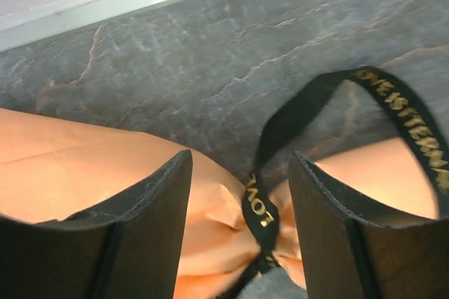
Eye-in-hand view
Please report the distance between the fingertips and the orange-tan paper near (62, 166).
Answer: About 5.4 inches.
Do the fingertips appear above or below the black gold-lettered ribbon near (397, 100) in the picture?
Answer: Below.
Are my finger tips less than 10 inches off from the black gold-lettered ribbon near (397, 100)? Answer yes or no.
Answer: Yes.
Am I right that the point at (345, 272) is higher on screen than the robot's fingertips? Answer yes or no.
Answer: No.
